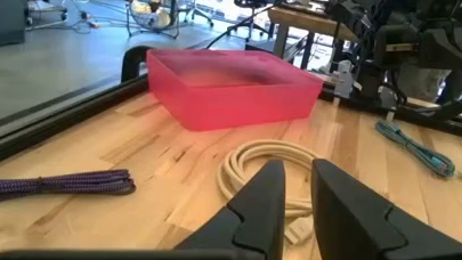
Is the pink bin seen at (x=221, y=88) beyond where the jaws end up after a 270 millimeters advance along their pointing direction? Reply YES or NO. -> YES
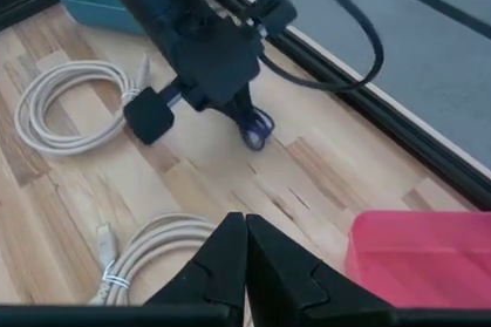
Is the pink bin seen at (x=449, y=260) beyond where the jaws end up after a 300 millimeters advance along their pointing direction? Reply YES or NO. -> NO
